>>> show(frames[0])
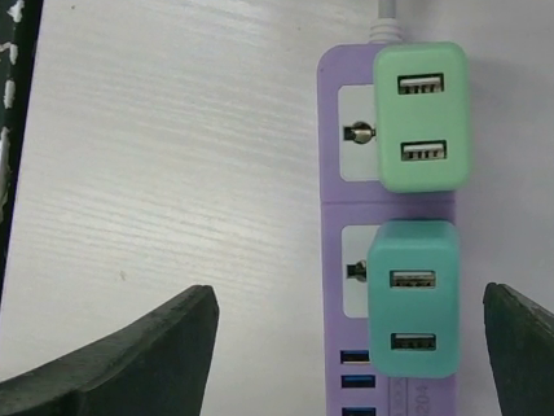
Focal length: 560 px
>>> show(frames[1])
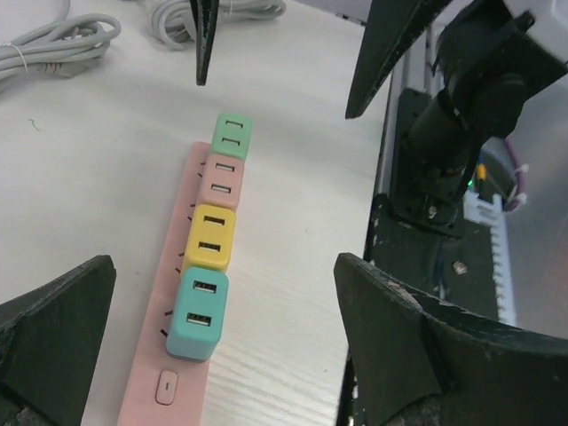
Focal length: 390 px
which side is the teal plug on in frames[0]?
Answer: right
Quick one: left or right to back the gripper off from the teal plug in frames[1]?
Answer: right
